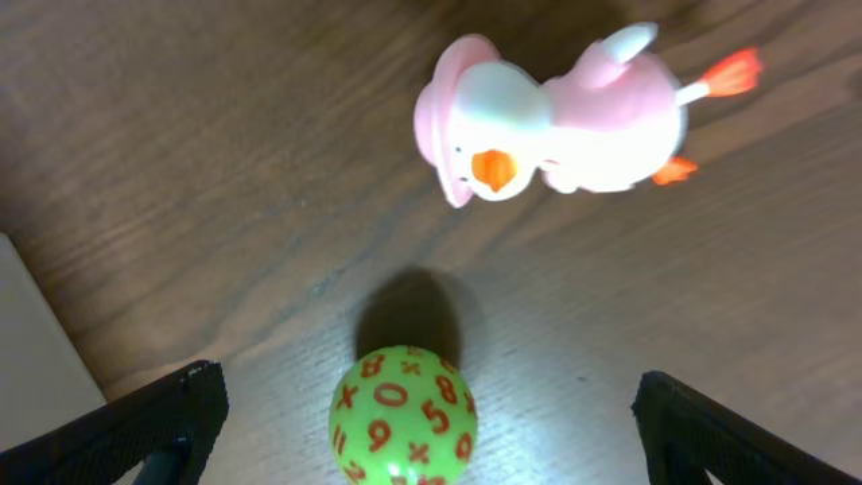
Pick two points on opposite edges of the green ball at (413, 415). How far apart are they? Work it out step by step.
Physical span ≈ 6.1 cm
Opposite edges: (330, 415), (476, 415)
Apparent span = 476 - 330 = 146 px
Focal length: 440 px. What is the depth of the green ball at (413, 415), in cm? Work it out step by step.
Depth = focal length × physical span / apparent span = 440 × 6.1 / 146 = 18.4 cm
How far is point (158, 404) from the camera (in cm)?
7.7
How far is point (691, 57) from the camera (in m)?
0.193
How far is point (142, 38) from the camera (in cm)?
20.1
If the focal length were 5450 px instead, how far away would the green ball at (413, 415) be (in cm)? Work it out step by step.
Depth = focal length × physical span / apparent span = 5450 × 6.1 / 146 = 227.7 cm
